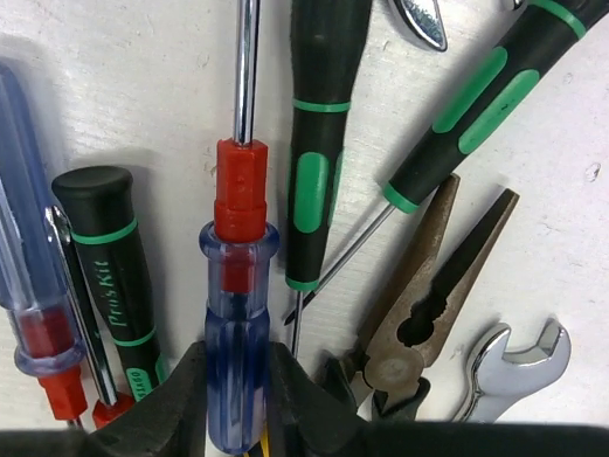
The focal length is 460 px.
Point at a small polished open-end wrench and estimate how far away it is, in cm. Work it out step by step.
Pixel: (504, 376)
Edges: (469, 390), (564, 328)
Apparent size = √((564 - 469)² + (390 - 328)²) = 113 px
Physical size ≈ 3.6 cm
Depth = focal length · physical size / apparent size = 460 · 3.6 / 113 = 14.7 cm
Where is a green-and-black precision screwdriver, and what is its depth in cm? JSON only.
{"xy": [551, 26], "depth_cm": 9.3}
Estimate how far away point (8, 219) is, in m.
0.11
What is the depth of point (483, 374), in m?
0.15
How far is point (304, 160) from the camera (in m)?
0.11
